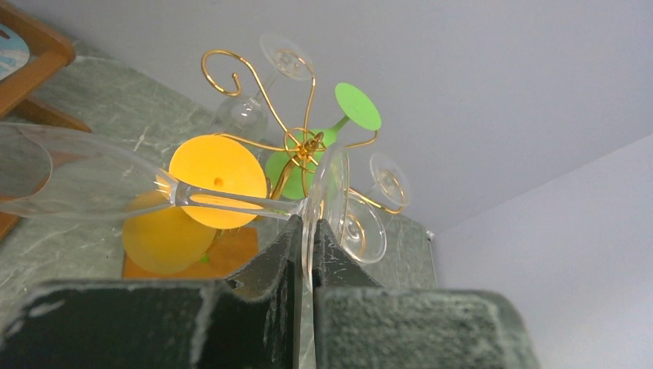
Measured from the camera, point (573,39) is 0.581 meters away.
Measured from the camera, point (597,290) is 0.691 meters away.
Measured from the camera, point (497,28) is 0.573 meters away.
Measured from the camera, point (527,199) is 0.896 meters away.
